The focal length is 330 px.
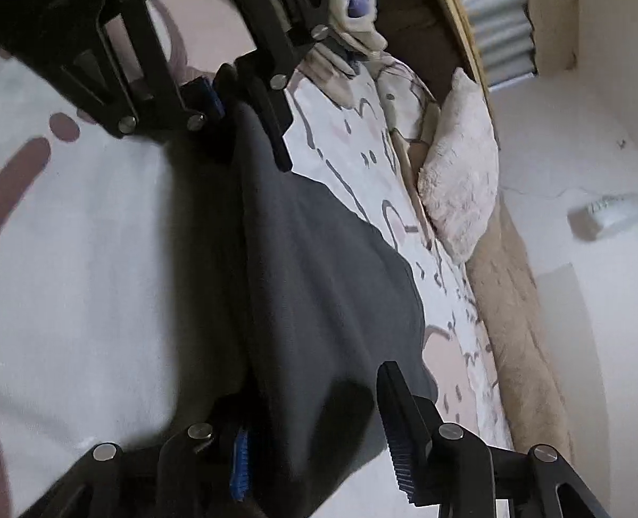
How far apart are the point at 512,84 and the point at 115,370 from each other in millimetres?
1709

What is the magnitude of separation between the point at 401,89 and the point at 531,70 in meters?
1.002

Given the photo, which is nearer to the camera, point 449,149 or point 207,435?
point 207,435

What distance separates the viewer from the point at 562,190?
1038 millimetres

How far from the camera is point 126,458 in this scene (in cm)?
5.8

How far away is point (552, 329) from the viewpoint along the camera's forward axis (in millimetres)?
983

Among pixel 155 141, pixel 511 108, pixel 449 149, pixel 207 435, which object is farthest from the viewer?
pixel 511 108

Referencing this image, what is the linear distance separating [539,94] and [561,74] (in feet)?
0.657

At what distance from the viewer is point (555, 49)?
0.933 m

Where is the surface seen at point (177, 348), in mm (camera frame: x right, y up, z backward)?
(-43, -26, -91)

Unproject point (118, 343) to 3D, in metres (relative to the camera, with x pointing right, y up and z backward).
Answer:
(-0.053, -0.021, -0.073)

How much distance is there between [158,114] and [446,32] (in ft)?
2.894

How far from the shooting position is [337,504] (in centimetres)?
11.8

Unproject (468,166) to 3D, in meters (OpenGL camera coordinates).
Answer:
(0.314, 0.201, -0.629)

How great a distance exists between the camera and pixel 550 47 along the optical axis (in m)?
0.931

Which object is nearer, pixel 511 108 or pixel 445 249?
pixel 445 249

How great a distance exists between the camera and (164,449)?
0.061m

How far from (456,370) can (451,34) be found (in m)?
0.826

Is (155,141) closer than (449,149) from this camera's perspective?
Yes

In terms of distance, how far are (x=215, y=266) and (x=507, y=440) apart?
99.8cm

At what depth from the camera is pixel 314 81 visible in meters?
0.346

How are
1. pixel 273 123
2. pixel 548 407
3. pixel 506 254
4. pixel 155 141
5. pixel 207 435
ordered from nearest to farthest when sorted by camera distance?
pixel 207 435, pixel 155 141, pixel 273 123, pixel 548 407, pixel 506 254

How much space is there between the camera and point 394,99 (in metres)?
0.682
